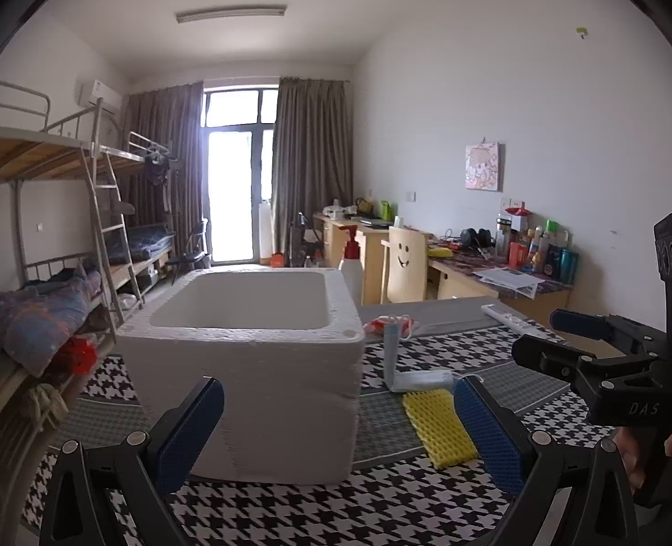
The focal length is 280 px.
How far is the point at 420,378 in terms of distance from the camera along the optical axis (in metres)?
0.350

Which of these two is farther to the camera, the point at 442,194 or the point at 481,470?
the point at 442,194

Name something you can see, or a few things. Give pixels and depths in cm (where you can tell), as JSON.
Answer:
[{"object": "red-and-white soft packet", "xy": [406, 328]}, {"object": "blue face mask", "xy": [424, 381], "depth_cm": 34.2}, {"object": "houndstooth table cloth", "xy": [318, 525], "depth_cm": 16.0}, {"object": "white foam box", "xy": [250, 367], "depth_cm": 16.0}, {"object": "yellow foam net", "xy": [439, 428]}]

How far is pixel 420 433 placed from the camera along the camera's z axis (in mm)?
258

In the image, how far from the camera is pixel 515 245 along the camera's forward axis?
3.716 ft

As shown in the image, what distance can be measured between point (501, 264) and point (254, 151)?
355.3cm

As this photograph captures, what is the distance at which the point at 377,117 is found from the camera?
2.861m

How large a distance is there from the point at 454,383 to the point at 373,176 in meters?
3.074

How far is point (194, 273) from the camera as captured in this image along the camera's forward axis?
0.950 ft

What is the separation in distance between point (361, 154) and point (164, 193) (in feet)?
8.363

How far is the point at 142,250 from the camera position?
247.4cm

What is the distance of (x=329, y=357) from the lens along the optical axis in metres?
0.163

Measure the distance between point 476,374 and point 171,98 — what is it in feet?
14.483

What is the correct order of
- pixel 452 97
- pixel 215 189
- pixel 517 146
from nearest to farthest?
pixel 517 146 < pixel 452 97 < pixel 215 189

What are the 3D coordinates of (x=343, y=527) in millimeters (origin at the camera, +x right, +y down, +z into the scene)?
(6, 208, 158)

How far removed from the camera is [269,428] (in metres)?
0.177

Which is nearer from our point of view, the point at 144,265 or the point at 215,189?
the point at 144,265

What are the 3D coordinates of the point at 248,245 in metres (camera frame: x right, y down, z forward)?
(-1.263, -0.410, 3.916)
